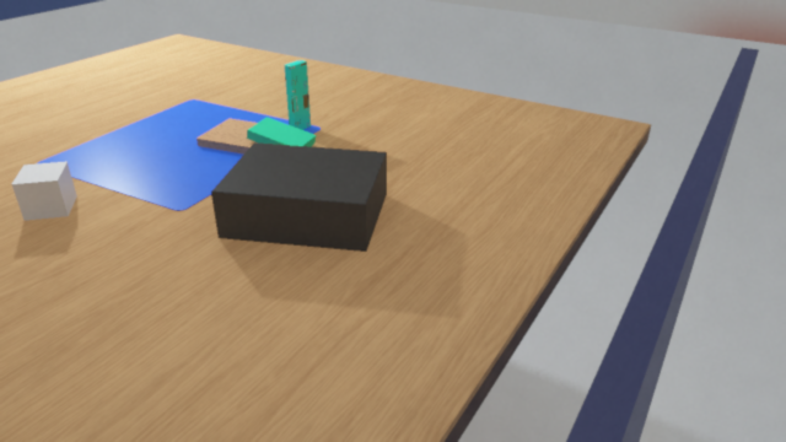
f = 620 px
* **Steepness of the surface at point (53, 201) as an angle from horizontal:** 90°
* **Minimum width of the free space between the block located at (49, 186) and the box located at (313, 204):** 172 mm
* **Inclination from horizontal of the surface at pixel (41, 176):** 1°
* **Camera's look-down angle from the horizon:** 30°
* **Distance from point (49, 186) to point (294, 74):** 324 mm
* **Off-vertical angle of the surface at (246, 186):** 90°
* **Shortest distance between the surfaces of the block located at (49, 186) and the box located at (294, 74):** 282 mm
